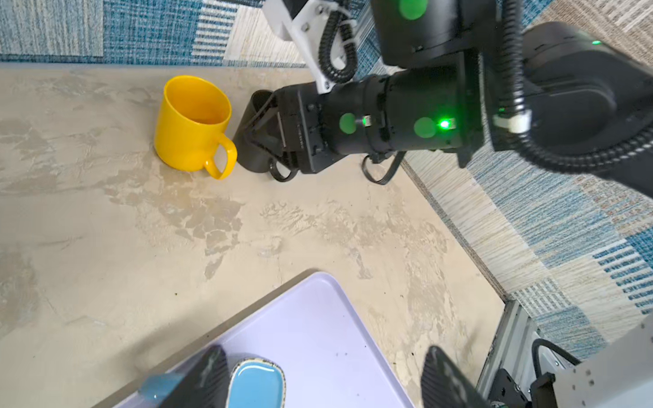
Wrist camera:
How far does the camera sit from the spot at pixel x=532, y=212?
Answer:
approx. 64.8cm
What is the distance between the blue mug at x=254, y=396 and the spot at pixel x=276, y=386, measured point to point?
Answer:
approx. 1.8cm
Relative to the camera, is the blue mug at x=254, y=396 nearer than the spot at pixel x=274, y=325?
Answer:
yes
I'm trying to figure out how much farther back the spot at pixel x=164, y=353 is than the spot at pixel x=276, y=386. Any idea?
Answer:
approx. 6.2cm
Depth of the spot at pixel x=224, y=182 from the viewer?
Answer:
approx. 44.7cm
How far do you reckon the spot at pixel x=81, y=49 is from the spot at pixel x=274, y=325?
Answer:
approx. 44.9cm
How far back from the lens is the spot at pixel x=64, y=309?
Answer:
approx. 28.5cm
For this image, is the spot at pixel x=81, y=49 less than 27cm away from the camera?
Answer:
no
